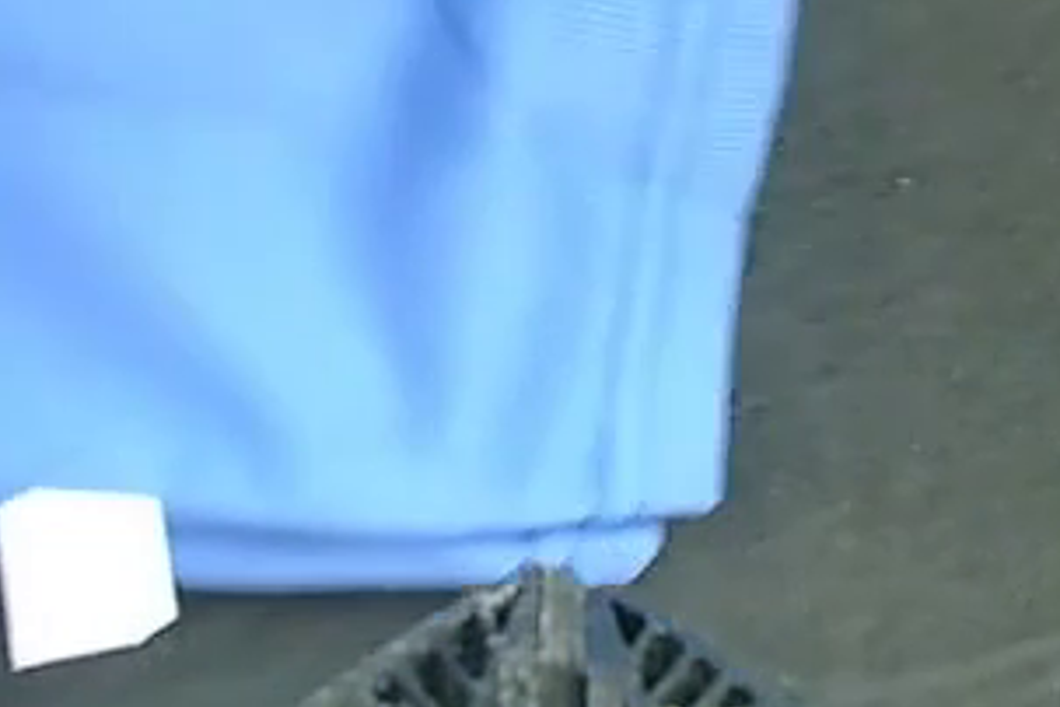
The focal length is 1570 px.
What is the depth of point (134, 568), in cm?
19.0
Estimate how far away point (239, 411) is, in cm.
19.4
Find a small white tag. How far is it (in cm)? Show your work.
Location: (82, 575)
Edges: (75, 490), (96, 653)
Size in the image = sqrt((96 - 75)^2 + (653 - 490)^2) = 164 px
Real size ≈ 2.0 cm
Distance from the camera = focal length * real size / size in the image = 1570 * 2.0 / 164 = 19.1 cm
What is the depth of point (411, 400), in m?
0.201
